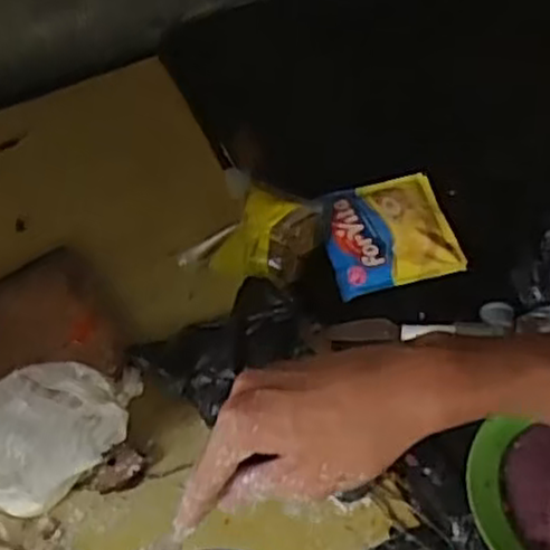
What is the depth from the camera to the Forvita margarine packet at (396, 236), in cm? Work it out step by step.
Opposite edges: (326, 251), (447, 219)
Real size across the view ≈ 13.9 cm
Apparent size = √((447 - 326)² + (251 - 219)²) = 125 px
Focal length ≈ 820 px
Depth = focal length · real size / apparent size = 820 · 13.9 / 125 = 91.2 cm
